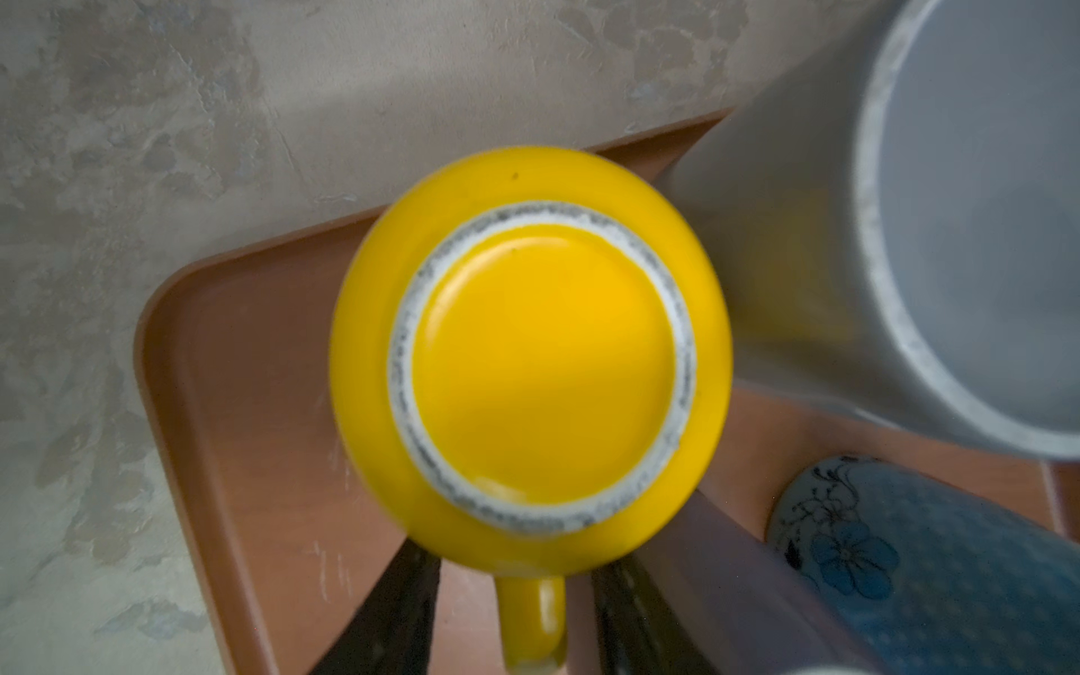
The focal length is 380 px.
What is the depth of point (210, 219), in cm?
15.5
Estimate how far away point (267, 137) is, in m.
0.156
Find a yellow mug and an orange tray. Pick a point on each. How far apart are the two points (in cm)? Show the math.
Yellow mug: at (530, 338), depth ≈ 6.4 cm
Orange tray: at (294, 542), depth ≈ 15.5 cm
Difference across the image ≈ 12.4 cm
Depth difference = 15.5 - 6.4 = 9.1 cm
Distance = √(difference across the image² + depth difference²) = √(12.4² + 9.1²) = 15.4 cm
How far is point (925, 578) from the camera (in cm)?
12.0
